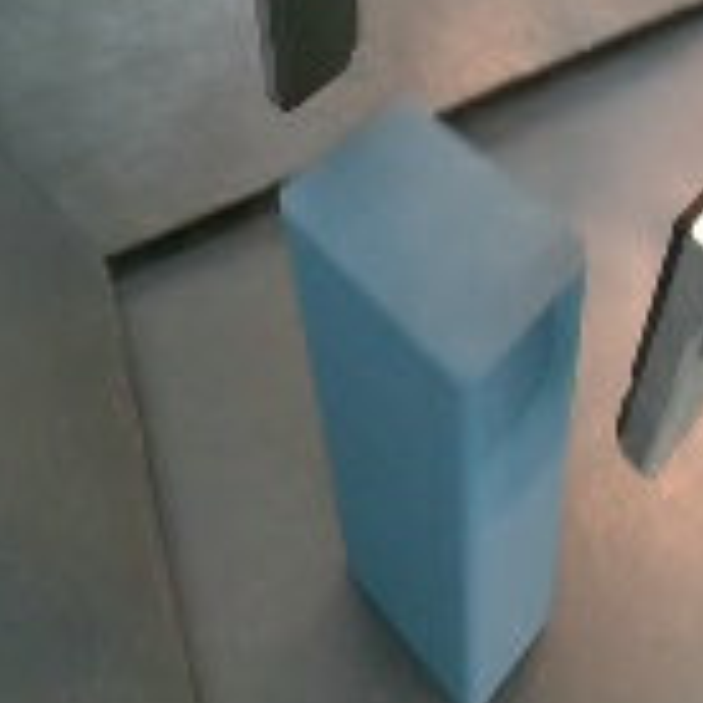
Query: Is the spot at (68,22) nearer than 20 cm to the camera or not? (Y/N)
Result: N
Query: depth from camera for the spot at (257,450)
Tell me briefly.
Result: Approximately 24.6 cm.
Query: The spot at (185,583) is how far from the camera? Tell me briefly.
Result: Around 22.6 cm.
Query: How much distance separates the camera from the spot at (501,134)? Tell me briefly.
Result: That's 30.6 cm.
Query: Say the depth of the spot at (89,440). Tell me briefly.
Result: 22.5 cm from the camera.
